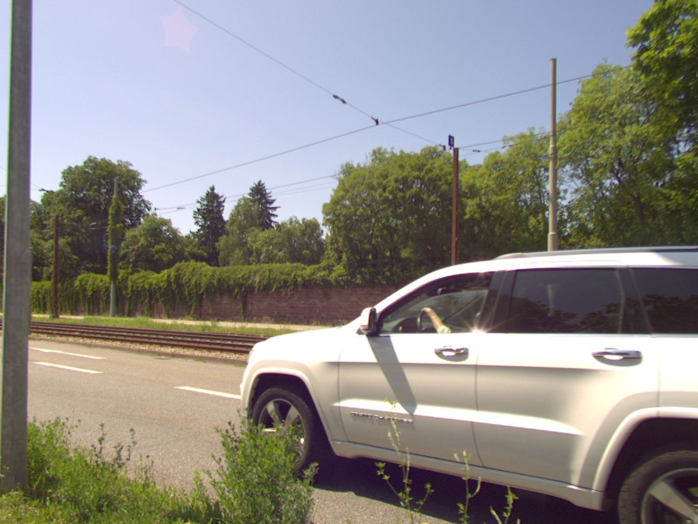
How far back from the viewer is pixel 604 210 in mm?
21377

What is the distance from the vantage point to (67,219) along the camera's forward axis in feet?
160

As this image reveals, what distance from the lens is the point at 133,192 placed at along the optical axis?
51662 millimetres

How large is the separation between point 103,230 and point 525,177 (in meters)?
40.0

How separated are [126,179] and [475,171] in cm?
3712

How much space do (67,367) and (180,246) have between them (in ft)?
116

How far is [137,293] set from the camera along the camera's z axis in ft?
133

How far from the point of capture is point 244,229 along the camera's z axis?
67440 mm

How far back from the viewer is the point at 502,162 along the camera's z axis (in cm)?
2427

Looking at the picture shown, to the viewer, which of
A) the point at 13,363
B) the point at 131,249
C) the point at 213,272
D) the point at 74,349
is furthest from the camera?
the point at 131,249

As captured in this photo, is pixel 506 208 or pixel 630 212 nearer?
pixel 630 212

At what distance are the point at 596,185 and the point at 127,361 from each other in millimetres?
18887

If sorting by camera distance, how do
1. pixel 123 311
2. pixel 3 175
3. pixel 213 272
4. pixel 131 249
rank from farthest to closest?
pixel 131 249
pixel 123 311
pixel 213 272
pixel 3 175

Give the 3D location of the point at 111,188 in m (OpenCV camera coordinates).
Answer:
(-21.82, -6.59, 51.72)

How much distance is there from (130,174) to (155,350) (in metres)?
38.1

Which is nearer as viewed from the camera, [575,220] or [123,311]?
[575,220]

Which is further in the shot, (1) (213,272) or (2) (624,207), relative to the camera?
(1) (213,272)

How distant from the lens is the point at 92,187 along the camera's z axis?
5022 centimetres

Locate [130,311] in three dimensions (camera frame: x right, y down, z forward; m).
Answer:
(-16.06, 3.51, 41.20)

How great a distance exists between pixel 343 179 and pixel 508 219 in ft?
31.2

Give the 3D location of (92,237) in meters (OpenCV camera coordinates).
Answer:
(-23.01, -2.13, 50.09)

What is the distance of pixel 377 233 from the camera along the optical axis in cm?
2735

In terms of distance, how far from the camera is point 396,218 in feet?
83.5
